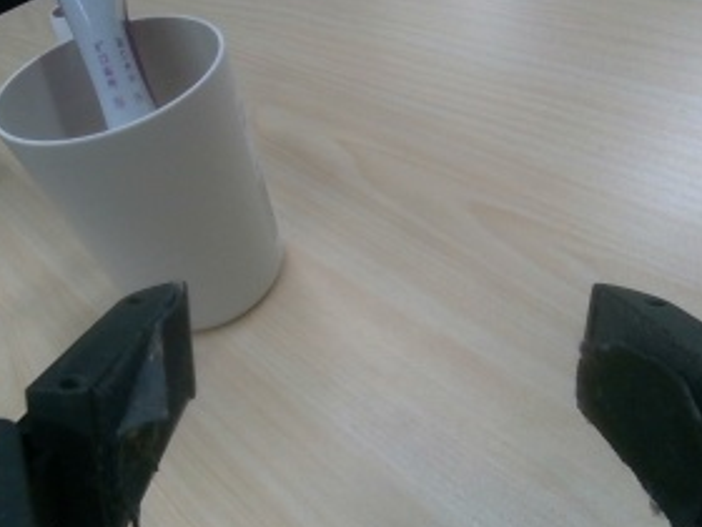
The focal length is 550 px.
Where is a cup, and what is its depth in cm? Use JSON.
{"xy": [149, 189], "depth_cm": 16.8}
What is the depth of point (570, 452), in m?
0.167
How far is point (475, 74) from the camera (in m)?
0.312
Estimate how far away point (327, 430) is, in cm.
18.6
